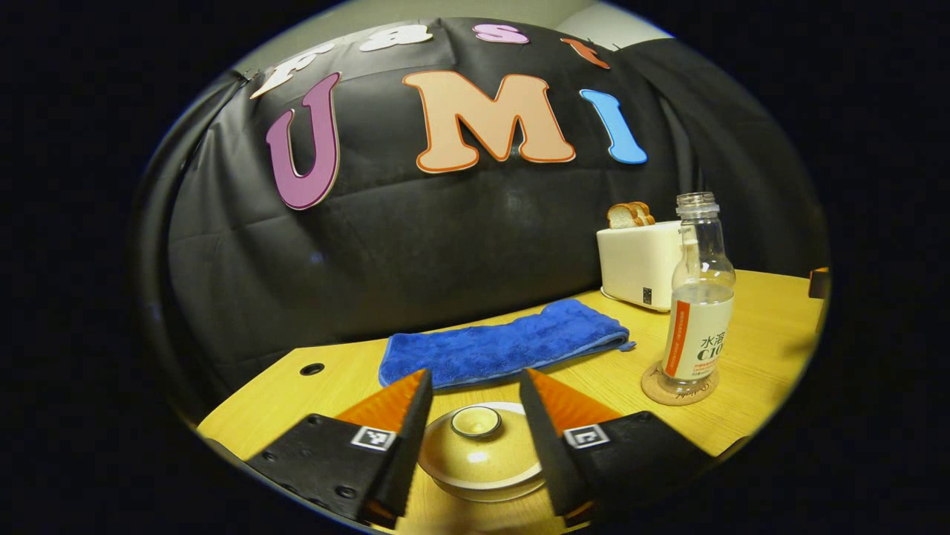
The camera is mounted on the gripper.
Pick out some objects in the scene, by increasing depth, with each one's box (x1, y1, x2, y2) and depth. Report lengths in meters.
- blue towel: [379, 299, 635, 389]; 0.283 m
- white toaster: [597, 221, 682, 312]; 0.326 m
- bread slice: [607, 201, 655, 229]; 0.327 m
- colorful letter cutout: [403, 71, 575, 173]; 0.347 m
- colorful letter cutout: [266, 72, 341, 210]; 0.361 m
- colorful letter cutout: [580, 89, 647, 163]; 0.421 m

